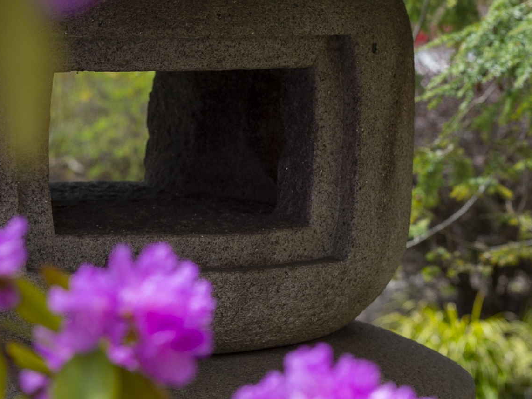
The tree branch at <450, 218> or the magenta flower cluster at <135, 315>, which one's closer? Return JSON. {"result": "magenta flower cluster"}
